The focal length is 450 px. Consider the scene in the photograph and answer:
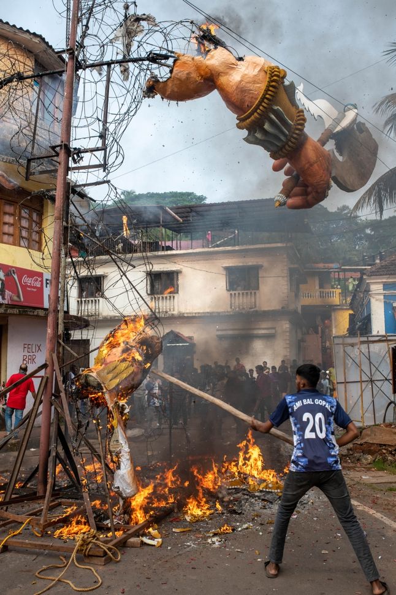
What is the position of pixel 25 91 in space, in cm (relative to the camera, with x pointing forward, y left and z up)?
(1320, 508, 607)

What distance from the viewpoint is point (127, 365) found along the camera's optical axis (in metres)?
5.55

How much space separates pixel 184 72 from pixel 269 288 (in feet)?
61.4

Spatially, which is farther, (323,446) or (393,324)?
(393,324)

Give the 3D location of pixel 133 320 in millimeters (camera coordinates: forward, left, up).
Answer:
(6207, 887, -318)

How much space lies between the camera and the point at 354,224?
3769 cm

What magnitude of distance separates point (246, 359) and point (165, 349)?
4239mm

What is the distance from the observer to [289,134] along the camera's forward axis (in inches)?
176

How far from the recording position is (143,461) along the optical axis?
9000 millimetres

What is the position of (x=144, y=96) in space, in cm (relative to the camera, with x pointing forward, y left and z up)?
(524, 62, 235)

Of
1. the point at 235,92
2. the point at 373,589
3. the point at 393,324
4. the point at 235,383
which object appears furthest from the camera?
the point at 393,324

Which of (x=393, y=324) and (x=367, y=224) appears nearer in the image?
(x=393, y=324)

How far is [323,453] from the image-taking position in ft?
12.6

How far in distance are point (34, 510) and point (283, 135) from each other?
504cm

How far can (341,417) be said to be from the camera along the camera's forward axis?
4.00 meters

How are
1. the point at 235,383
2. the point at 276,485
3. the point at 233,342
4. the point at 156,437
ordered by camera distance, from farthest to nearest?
1. the point at 233,342
2. the point at 235,383
3. the point at 156,437
4. the point at 276,485

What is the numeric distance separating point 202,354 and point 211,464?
48.1 feet

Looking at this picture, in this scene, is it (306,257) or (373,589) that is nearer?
(373,589)

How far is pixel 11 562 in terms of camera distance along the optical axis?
4383mm

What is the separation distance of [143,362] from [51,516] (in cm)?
206

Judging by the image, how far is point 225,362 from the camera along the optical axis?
21016 millimetres

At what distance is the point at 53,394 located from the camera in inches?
227

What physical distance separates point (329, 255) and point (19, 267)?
3280 cm
